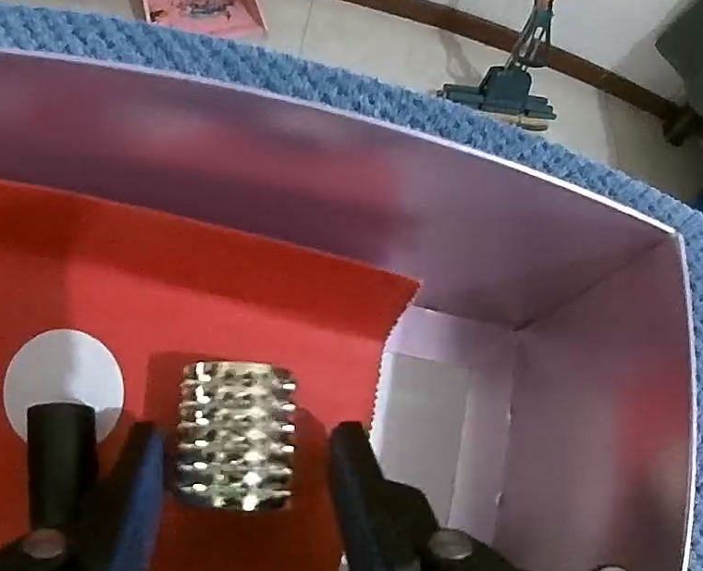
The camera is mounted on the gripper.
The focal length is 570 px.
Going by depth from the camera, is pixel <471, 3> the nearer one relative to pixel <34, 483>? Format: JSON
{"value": false}
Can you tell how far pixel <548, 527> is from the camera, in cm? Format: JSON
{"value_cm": 12.0}
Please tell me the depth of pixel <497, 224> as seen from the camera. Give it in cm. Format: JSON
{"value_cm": 11.3}
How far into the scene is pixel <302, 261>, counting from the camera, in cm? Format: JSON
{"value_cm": 12.5}
